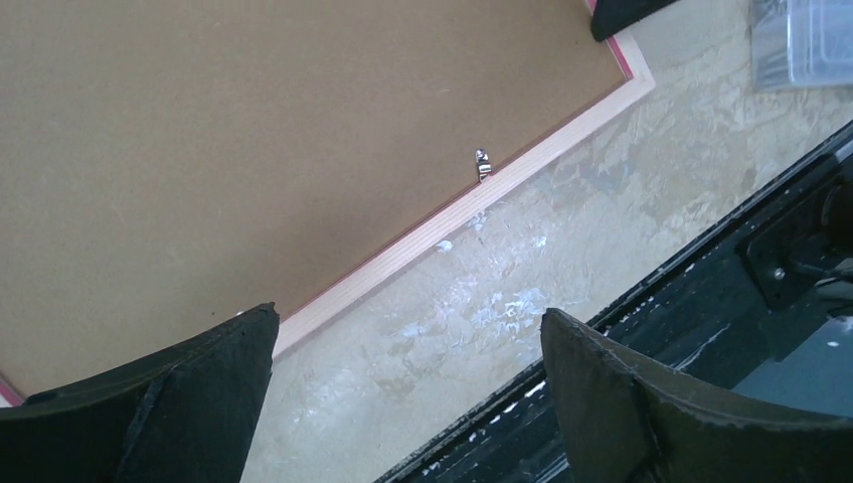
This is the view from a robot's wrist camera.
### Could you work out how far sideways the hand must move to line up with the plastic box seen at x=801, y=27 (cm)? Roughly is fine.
right: 27 cm

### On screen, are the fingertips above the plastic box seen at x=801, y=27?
no

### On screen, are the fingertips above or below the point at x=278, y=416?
above

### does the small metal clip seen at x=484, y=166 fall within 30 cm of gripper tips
yes

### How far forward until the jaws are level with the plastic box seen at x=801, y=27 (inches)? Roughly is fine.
9 in

